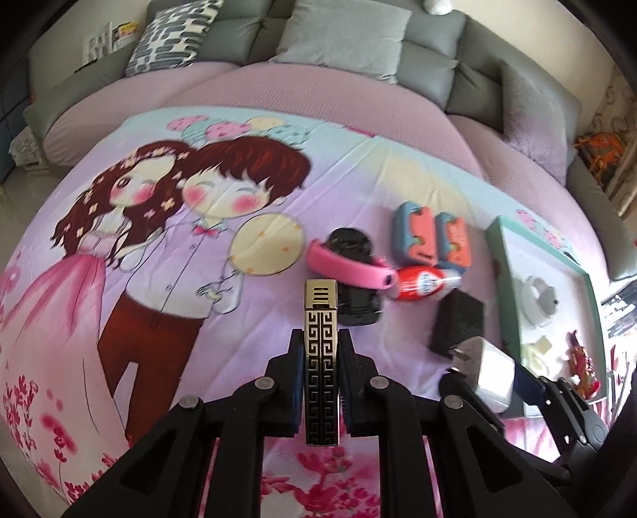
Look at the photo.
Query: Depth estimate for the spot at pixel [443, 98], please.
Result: 65.8 cm
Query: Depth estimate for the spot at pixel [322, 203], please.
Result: 22.9 cm
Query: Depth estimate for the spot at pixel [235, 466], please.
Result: 4.4 cm
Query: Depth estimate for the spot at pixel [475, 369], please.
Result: 11.4 cm
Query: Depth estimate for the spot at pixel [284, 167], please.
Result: 24.7 cm
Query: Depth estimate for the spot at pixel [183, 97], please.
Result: 38.3 cm
